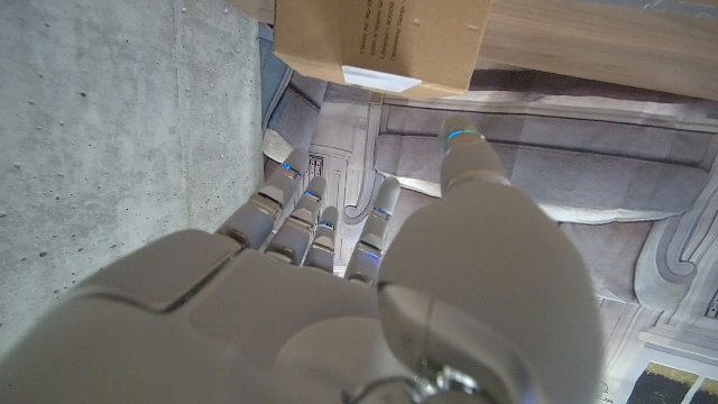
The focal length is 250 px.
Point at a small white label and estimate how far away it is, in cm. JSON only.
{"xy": [373, 79], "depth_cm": 20.7}
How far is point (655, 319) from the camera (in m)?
0.509
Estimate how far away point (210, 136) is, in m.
0.463
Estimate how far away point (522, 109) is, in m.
0.457
